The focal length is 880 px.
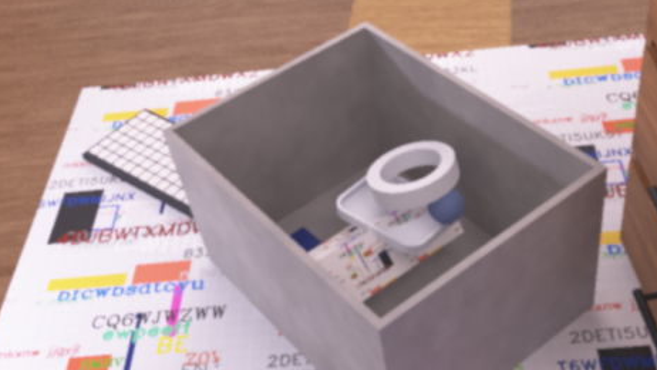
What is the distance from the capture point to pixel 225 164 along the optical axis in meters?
1.098

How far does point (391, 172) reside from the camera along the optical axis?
106.6 centimetres

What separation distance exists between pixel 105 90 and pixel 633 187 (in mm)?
902

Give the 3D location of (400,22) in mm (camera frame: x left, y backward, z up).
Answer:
(-195, -2396, 438)

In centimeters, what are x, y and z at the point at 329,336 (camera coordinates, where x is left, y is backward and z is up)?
(-0.1, -90.1, -15.7)

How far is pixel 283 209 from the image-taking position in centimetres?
119.9

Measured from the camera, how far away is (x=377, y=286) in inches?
40.22

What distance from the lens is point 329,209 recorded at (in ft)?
3.956

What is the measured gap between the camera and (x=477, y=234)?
1130mm

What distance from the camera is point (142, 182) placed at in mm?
1290

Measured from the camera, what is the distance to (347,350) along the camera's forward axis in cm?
87.3

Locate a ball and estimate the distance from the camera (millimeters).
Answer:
[447, 208], 997 millimeters

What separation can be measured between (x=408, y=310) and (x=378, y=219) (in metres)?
0.268
